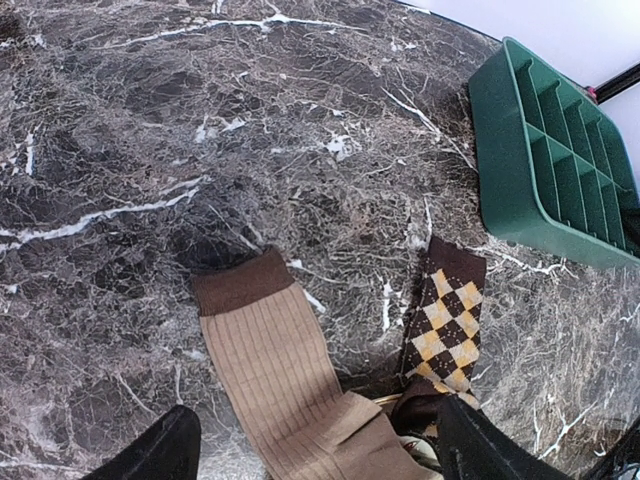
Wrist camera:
| the point at x=414, y=421 z-depth | 9 inches |
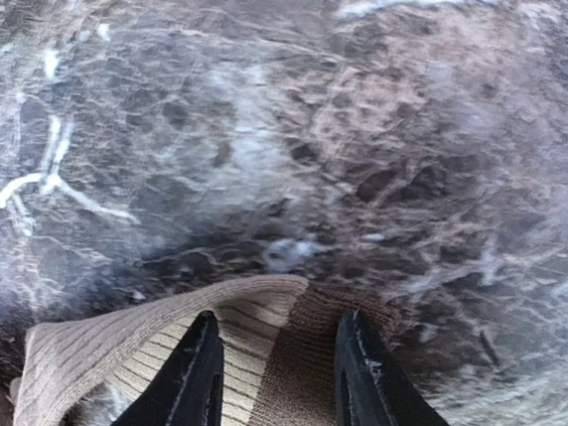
| the point at x=371, y=249 z-depth | 3 inches |
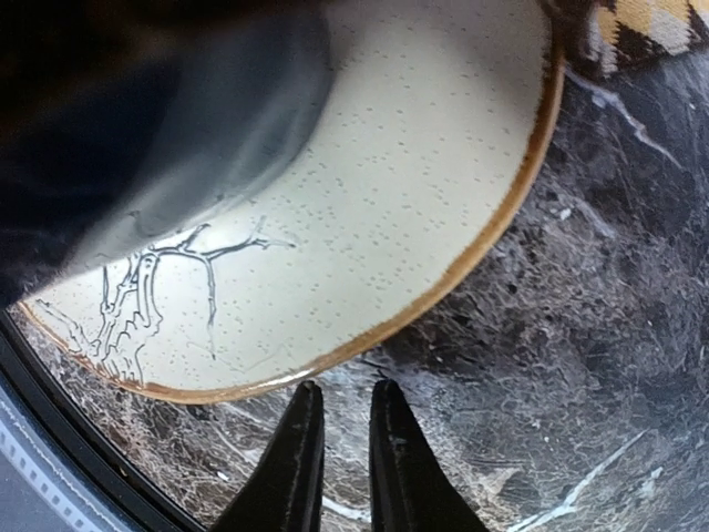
| the point at x=137, y=304 z-depth | 4 inches |
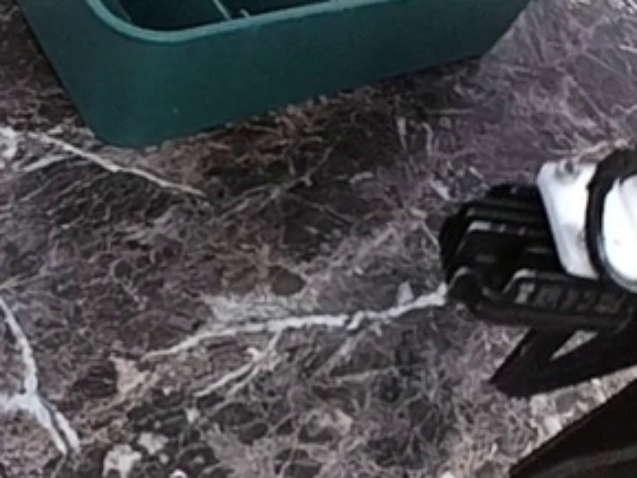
| the point at x=258, y=399 z-depth | 12 inches |
